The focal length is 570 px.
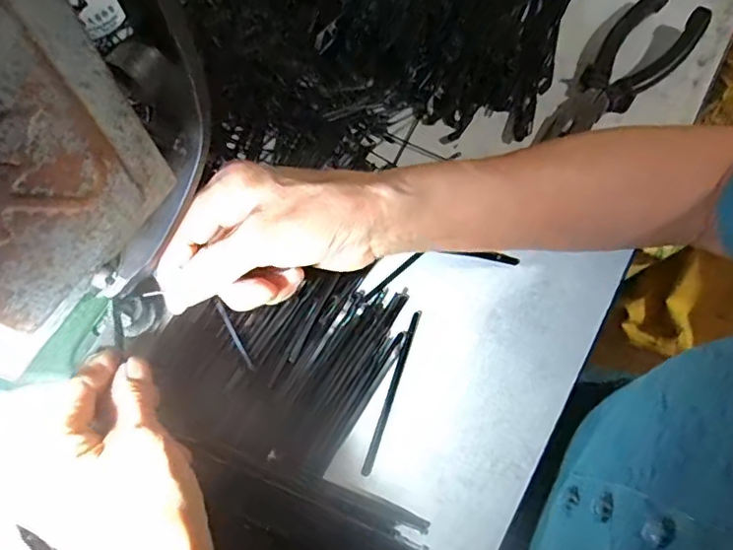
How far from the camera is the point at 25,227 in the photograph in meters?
0.155

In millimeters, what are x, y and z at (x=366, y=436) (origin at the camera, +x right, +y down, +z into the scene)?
(0, 93, 328)

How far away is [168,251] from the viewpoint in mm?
281

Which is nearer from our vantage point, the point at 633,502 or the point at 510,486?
the point at 633,502

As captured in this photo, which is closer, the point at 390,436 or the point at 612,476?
the point at 612,476

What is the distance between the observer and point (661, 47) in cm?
43.3

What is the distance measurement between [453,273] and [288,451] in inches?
5.79

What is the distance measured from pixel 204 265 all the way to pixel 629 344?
2.467 ft

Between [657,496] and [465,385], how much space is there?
0.121 meters

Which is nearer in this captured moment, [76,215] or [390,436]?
[76,215]

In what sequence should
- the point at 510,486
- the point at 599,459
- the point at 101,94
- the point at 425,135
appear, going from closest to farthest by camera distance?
1. the point at 101,94
2. the point at 599,459
3. the point at 510,486
4. the point at 425,135

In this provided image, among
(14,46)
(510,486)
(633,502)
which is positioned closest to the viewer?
(14,46)

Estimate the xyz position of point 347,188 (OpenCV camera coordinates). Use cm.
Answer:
(-0.9, -4.0, 26.5)

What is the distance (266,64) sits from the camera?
397 mm

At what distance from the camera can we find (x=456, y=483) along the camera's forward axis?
1.050ft

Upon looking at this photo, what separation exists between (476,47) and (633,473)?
292 mm

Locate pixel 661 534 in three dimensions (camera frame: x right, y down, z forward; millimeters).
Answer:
(116, 102, 224)

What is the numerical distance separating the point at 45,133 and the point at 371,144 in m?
0.265

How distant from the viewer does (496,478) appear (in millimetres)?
320

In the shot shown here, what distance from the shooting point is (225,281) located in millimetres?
275

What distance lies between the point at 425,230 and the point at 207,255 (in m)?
0.106

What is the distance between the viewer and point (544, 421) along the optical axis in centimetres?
32.8

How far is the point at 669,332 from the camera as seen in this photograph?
813 millimetres
